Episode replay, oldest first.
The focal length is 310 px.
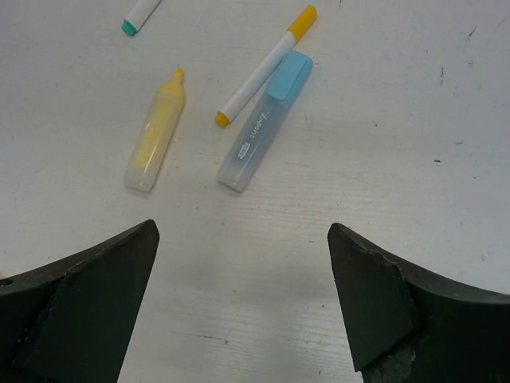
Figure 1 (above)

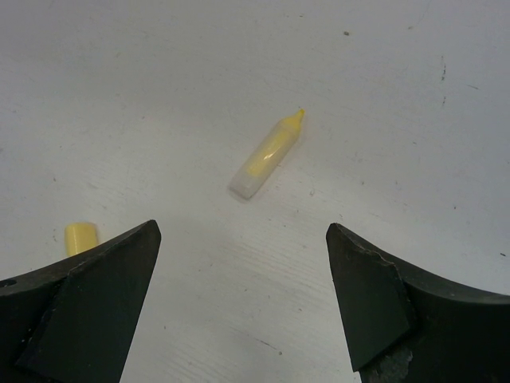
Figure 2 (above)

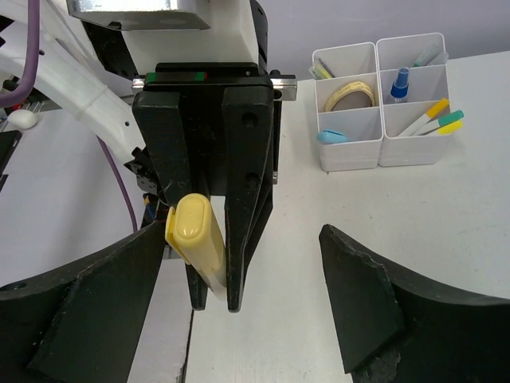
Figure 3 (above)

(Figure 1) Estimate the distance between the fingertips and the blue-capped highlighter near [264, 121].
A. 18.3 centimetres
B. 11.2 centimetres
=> B
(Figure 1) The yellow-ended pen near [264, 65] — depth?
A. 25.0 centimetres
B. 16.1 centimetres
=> A
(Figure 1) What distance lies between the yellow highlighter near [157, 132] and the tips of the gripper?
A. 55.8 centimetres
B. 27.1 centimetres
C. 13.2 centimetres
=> C
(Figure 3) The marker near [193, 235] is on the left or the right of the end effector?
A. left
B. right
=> A
